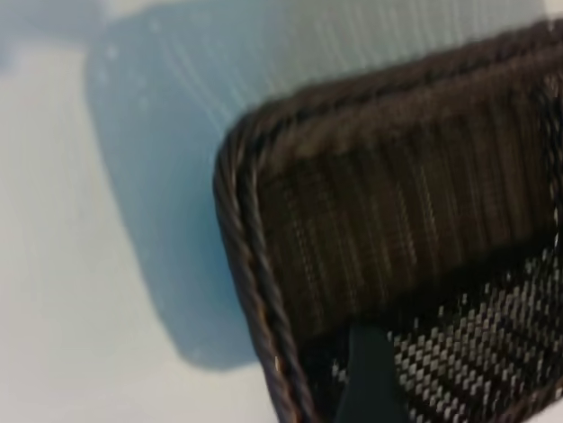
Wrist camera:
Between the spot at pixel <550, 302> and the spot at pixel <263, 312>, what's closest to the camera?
The spot at pixel <263, 312>
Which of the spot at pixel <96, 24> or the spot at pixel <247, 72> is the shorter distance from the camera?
The spot at pixel <96, 24>
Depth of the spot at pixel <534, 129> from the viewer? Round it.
~36 centimetres
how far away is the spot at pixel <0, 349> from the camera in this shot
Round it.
~26 centimetres
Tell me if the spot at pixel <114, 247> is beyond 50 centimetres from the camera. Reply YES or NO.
NO
